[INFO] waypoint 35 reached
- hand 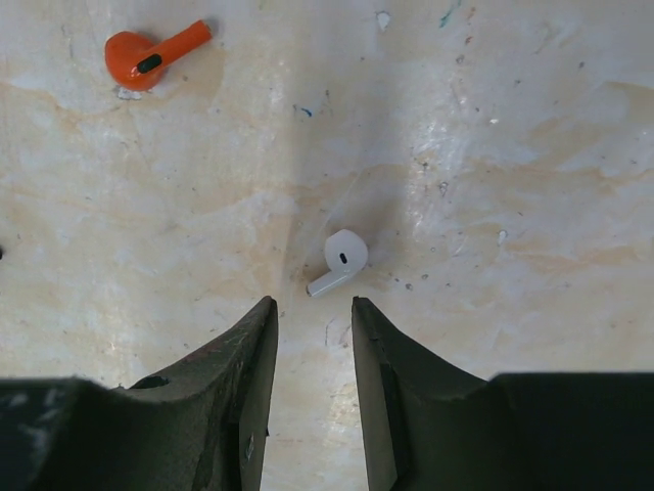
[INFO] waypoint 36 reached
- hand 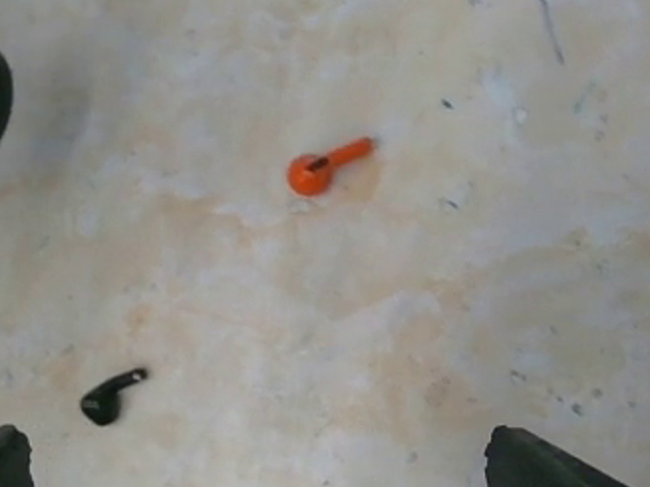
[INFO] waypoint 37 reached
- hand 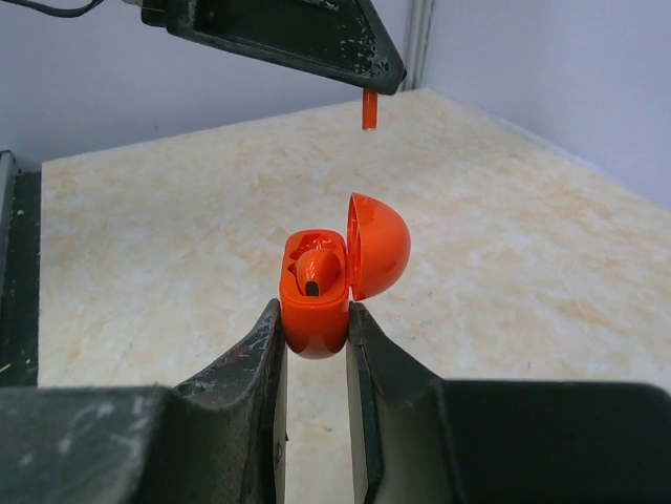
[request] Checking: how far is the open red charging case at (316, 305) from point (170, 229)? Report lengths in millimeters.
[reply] 411
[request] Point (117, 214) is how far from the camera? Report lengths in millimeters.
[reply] 496
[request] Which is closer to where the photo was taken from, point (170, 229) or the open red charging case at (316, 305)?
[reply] open red charging case at (316, 305)
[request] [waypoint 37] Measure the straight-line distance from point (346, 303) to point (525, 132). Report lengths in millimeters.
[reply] 678
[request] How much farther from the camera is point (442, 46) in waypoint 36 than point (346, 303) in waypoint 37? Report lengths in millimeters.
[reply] 162
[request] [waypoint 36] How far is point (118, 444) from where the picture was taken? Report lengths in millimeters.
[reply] 313
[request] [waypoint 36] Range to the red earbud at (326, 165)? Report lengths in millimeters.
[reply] 277
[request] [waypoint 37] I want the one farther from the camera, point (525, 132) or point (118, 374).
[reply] point (525, 132)
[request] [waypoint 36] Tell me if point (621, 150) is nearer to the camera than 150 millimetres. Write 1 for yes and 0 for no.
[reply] 0
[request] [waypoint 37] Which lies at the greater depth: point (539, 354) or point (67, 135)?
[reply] point (67, 135)
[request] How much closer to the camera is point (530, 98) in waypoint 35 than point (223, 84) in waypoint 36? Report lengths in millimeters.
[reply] 198
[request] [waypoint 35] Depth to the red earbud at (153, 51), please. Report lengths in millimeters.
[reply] 113
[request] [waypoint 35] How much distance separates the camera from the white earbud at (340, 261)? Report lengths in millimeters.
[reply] 154
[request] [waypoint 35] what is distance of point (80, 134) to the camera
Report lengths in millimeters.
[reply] 138
